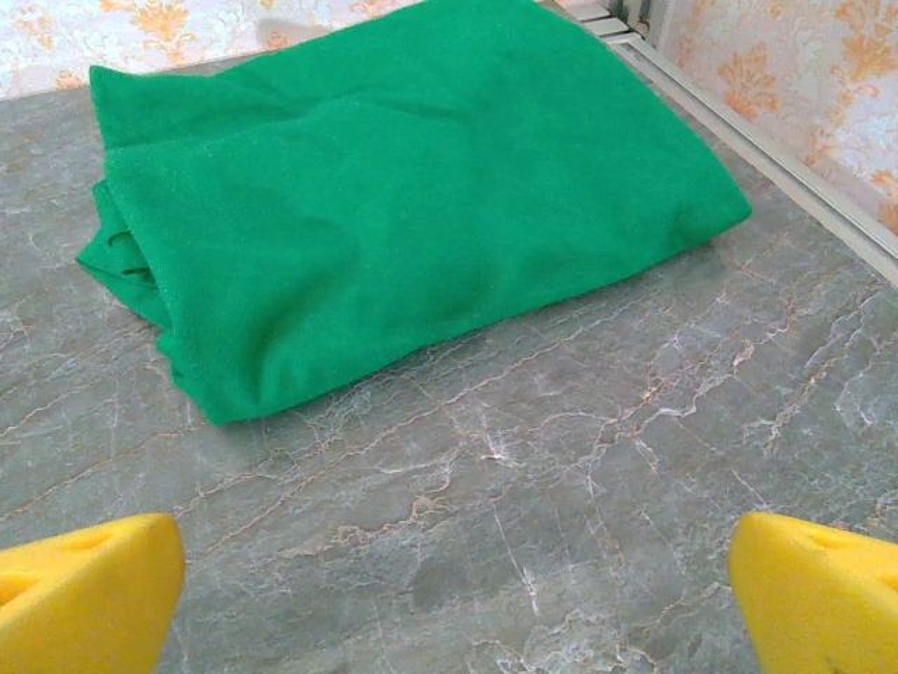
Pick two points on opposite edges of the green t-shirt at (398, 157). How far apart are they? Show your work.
Physical span ≈ 25.2 cm
Endpoints: (92, 276), (629, 69)
Span in the image = sqrt((629 - 92)^2 + (276 - 69)^2) = 576 px
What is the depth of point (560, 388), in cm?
18.7
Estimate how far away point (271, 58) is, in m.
0.283
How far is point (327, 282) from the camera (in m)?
0.181
